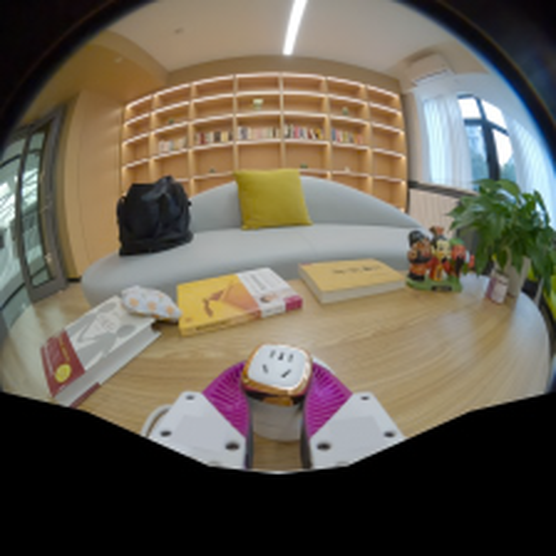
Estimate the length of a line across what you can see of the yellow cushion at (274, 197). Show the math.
Physical span ≈ 37.3 cm
Endpoints: (238, 200), (303, 195)
Span in pixels = sqrt((303 - 238)^2 + (200 - 195)^2) = 65 px
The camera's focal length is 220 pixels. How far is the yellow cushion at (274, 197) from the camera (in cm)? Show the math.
Depth = focal length * physical span / span in pixels = 220 * 37.3 / 65 = 126.2 cm
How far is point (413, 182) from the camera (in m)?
2.45
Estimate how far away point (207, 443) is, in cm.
6.1
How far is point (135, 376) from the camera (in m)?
0.21
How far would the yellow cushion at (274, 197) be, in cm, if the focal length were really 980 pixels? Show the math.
Depth = focal length * physical span / span in pixels = 980 * 37.3 / 65 = 562.4 cm
